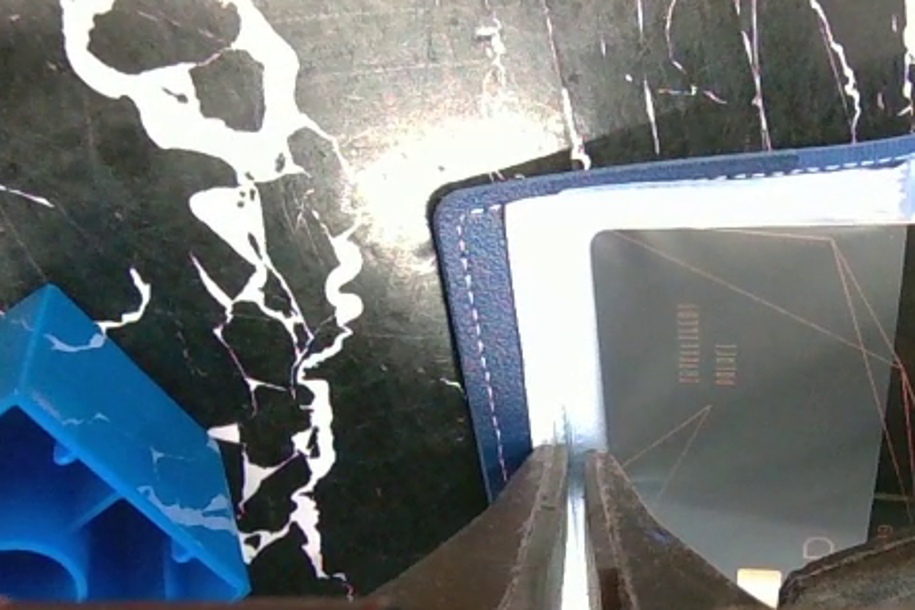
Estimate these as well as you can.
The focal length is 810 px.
<question>From the camera, which is not to the right of the other, the blue toy brick seen at (x=112, y=476) or the black card seen at (x=769, y=354)?</question>
<answer>the blue toy brick</answer>
<question>After swapping the black card seen at (x=769, y=354) with the blue toy brick seen at (x=112, y=476), is the blue toy brick seen at (x=112, y=476) on the left or right side of the black card seen at (x=769, y=354), as seen by the camera?</question>
<answer>right</answer>
<question>Suppose scene points in front of the lens get negative z values. Which object's z is the minimum of the two, the black card seen at (x=769, y=354) or the blue toy brick seen at (x=112, y=476)?</question>
<answer>the black card</answer>
<question>Rebuilding this photo as paper cutout layers, should the blue toy brick seen at (x=112, y=476) be placed behind the black card seen at (x=769, y=354)?</question>
<answer>no</answer>
